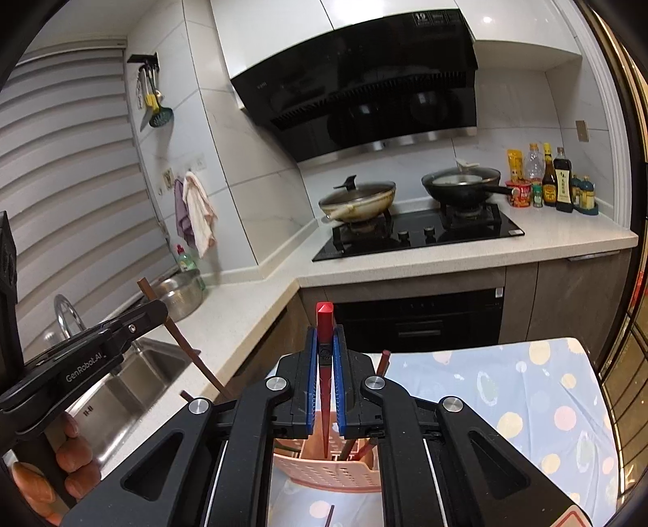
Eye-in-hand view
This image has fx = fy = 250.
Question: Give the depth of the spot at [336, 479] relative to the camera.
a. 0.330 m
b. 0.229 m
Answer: b

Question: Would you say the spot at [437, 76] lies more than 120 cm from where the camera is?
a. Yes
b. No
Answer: b

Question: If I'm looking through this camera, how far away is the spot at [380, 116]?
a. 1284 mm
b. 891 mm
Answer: b

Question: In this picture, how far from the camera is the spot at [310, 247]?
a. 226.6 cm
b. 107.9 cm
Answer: b

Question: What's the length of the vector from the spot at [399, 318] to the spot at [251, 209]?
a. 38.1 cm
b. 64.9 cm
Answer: b

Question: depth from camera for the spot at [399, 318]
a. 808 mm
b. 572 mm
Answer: a

